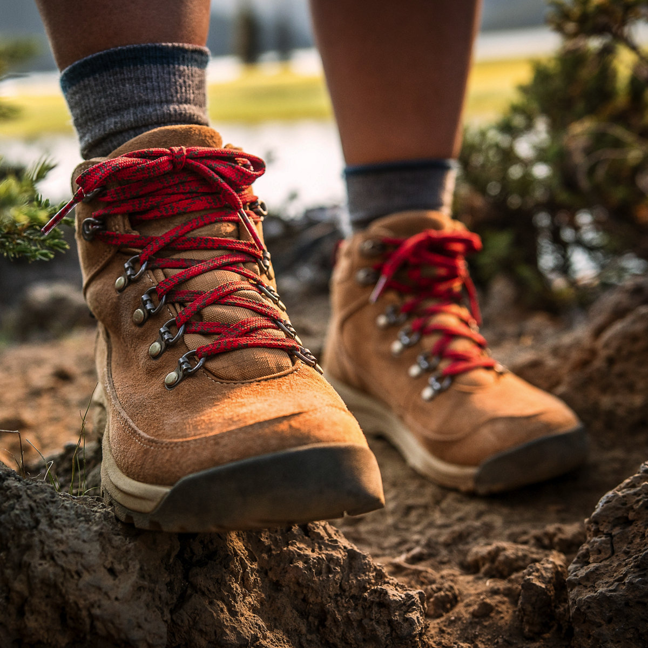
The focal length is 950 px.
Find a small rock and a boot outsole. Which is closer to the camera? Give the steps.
Small rock: at (543, 596), depth ≈ 44.2 cm
Boot outsole: at (255, 490), depth ≈ 39.1 cm
Compare the depths: 39.1 < 44.2
Closer: boot outsole
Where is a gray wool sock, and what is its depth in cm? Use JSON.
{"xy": [135, 93], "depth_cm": 46.8}
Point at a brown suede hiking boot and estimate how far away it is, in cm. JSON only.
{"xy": [206, 350], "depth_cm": 43.6}
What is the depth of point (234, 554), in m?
0.429
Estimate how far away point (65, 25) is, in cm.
46.1
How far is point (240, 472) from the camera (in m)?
0.393
